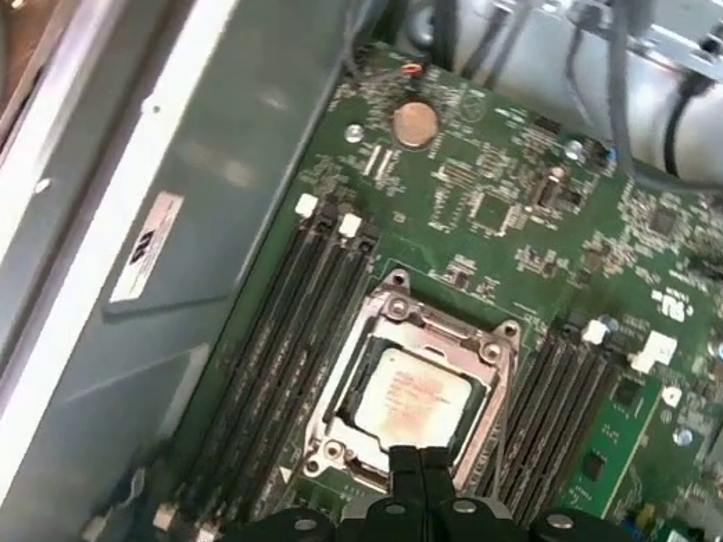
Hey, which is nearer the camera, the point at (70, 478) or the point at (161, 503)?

the point at (70, 478)

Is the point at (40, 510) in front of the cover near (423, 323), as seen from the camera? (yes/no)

yes

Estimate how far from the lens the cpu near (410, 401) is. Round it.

10 inches

